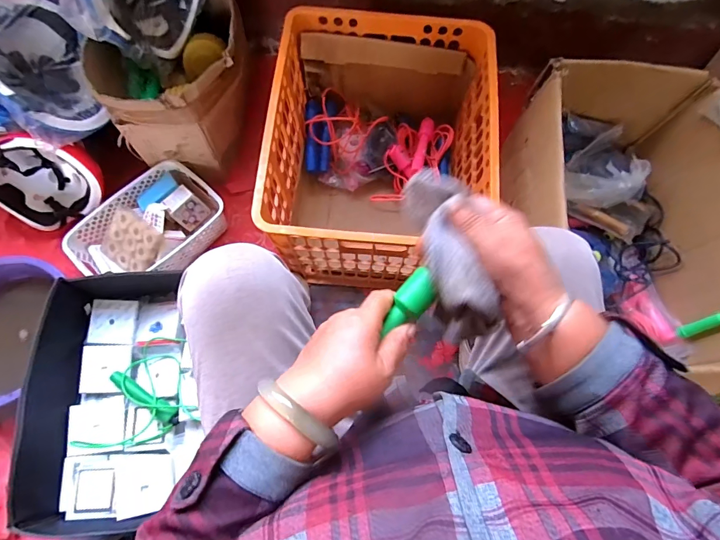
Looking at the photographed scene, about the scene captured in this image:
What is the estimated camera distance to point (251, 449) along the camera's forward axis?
0.260 meters

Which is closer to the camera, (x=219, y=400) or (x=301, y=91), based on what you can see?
(x=219, y=400)

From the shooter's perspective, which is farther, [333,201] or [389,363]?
[333,201]

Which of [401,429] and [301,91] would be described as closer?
[401,429]

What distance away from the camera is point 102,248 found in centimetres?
85.2

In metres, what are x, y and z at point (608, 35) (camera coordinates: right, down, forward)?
(0.636, -0.597, 0.987)

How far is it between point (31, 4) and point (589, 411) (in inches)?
41.68

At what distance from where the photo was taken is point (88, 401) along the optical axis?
71.5cm

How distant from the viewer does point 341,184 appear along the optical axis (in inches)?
36.30

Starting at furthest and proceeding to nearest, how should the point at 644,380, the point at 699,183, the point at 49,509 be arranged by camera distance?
the point at 699,183
the point at 49,509
the point at 644,380

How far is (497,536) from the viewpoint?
19.0cm

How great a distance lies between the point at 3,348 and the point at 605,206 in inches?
51.39

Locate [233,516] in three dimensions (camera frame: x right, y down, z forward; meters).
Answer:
(-0.083, 0.163, 0.248)

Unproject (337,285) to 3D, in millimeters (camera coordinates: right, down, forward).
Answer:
(-52, 37, 891)

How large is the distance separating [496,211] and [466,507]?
9.01 inches

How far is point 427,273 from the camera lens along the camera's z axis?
32.1 centimetres

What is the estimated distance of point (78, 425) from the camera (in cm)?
68.9

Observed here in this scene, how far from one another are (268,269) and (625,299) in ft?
2.467

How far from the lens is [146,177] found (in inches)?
34.39

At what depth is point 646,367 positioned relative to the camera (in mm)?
273

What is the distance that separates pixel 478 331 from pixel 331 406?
0.469 feet

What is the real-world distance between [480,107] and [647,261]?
48.1 centimetres

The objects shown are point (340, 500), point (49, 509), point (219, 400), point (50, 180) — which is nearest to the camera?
point (340, 500)
